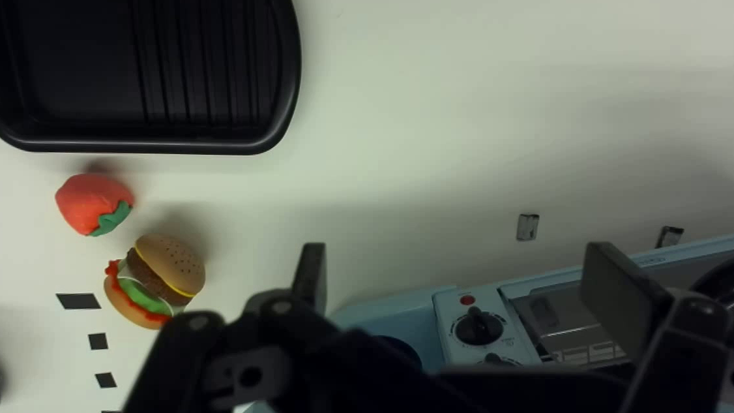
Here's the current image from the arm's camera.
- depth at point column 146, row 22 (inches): 14.4
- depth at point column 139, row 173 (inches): 16.6
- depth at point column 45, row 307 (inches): 18.8
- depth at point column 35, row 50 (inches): 14.8
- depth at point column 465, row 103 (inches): 15.9
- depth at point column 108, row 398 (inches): 20.7
